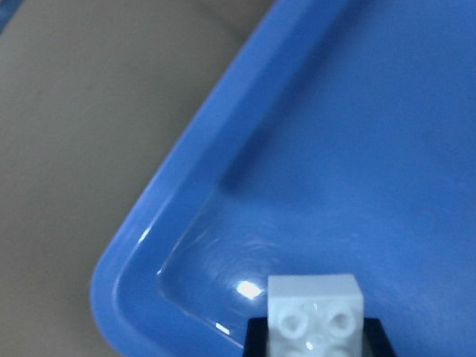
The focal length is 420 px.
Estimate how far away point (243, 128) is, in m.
0.22
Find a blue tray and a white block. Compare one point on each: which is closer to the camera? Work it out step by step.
Blue tray: pixel (384, 139), depth ≈ 22.8 cm
White block: pixel (316, 311), depth ≈ 14.5 cm
Comparison: 14.5 < 22.8
Closer to the camera: white block
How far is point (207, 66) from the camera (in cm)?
23.0
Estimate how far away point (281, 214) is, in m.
0.23
